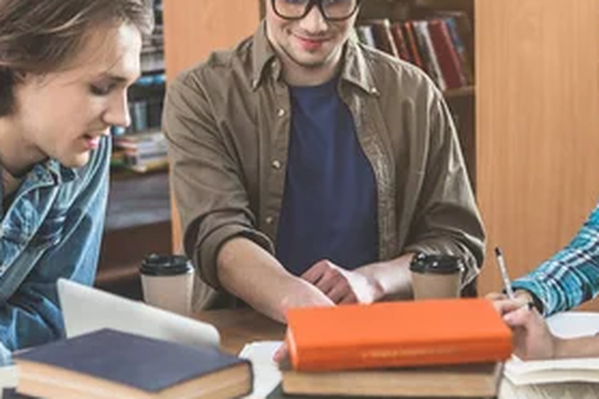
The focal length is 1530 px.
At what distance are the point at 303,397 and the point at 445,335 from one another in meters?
0.14

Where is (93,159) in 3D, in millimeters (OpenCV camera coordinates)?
(-296, -57, 2192)

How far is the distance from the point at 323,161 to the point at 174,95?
0.28 m

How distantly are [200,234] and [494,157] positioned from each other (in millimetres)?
1562

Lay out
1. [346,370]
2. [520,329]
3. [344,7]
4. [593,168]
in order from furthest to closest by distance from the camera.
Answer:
[593,168]
[344,7]
[520,329]
[346,370]

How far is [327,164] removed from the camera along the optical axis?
2584 mm

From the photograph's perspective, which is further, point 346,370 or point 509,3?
point 509,3

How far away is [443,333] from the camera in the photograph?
1.34 meters

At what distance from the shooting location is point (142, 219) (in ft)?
17.3

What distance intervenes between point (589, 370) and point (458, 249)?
0.76m

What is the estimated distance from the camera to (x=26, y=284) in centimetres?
214

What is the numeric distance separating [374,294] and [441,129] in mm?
435

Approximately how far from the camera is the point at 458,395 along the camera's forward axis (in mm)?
1337

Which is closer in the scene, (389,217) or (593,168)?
(389,217)

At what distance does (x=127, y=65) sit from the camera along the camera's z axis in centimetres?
197

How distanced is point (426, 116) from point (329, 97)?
170mm

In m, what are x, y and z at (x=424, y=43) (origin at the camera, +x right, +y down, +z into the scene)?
(0.38, -0.48, 4.68)

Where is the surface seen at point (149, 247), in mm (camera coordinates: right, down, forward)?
(-529, 170, 5379)

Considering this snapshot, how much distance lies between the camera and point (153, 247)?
213 inches

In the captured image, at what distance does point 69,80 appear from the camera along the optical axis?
6.36 ft

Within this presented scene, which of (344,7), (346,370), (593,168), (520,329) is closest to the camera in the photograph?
(346,370)

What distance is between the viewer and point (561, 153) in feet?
12.2

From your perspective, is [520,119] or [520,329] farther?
[520,119]
